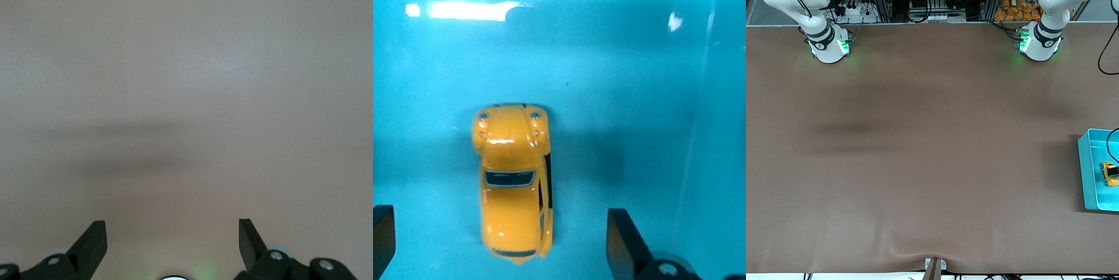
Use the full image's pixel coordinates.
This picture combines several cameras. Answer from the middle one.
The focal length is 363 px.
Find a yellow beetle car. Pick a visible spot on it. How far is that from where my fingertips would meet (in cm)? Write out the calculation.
Where the fingertips would meet: pixel (501, 229), depth ≈ 16.4 cm
Yellow beetle car: pixel (514, 183), depth ≈ 20.6 cm
Forward = object depth − fingertip depth = 20.6 − 16.4 = 4.2 cm
Right of the fingertips ≈ 0.5 cm
Down from the fingertips ≈ -1.1 cm
Straight-line distance = √(forward² + right² + down²) = √(4.2² + 0.5² + (-1.1)²) = 4.4 cm
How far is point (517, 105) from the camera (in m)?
0.22
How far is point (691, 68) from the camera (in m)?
0.22
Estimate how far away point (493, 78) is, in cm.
22.6
